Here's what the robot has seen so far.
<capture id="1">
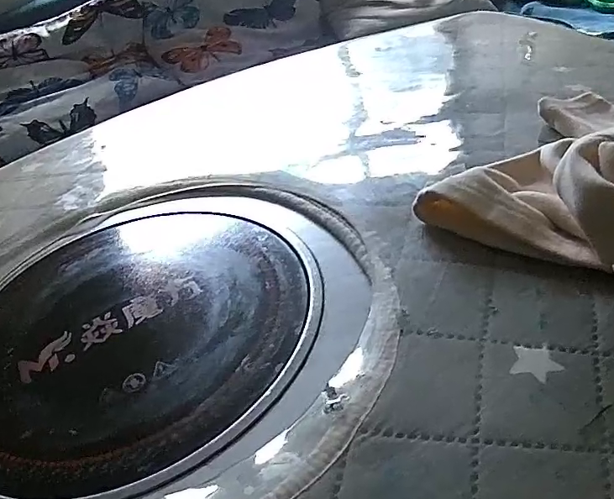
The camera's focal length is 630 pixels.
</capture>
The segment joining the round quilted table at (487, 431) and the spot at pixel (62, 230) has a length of 33.0 centimetres.
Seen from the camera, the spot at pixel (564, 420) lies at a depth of 22.2 centimetres.
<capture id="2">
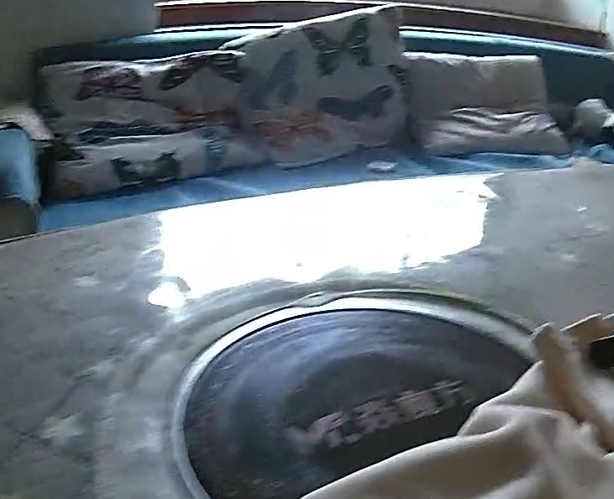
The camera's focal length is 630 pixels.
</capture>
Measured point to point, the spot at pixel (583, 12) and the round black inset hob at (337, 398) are 298.7 centimetres apart.
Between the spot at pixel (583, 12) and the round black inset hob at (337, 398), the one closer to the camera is the round black inset hob at (337, 398).
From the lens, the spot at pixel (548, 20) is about 264.8 centimetres away.
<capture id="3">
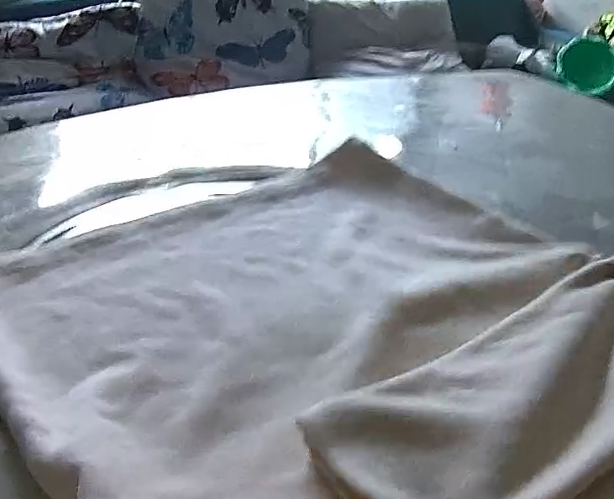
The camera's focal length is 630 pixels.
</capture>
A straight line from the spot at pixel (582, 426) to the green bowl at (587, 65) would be 220.6 centimetres long.
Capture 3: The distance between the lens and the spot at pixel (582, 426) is 18.3 centimetres.
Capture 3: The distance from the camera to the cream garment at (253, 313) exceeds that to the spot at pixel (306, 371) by 3.6 centimetres.
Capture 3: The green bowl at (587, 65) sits 205.2 centimetres from the camera.
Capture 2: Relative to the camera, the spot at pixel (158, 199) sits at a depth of 150.2 centimetres.
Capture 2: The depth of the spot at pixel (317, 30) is 184.9 centimetres.
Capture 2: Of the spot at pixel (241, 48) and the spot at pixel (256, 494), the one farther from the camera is the spot at pixel (241, 48).
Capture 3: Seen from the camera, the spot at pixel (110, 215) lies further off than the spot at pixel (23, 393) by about 15.3 centimetres.
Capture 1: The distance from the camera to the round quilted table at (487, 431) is 22.4 centimetres.
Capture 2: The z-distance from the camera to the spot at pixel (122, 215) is 141.4 centimetres.
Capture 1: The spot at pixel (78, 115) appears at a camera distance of 155.2 centimetres.
